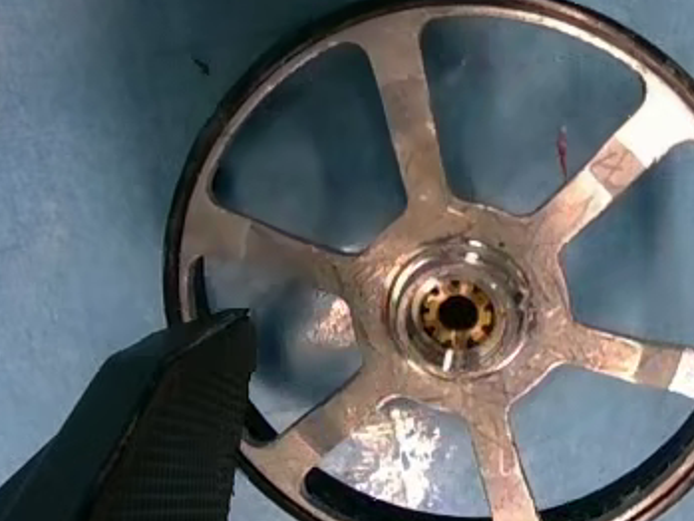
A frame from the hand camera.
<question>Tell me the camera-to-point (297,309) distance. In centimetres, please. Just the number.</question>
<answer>13.1</answer>
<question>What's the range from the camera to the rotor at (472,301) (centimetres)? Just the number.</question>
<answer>10.0</answer>
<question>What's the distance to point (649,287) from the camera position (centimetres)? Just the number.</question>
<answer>14.1</answer>
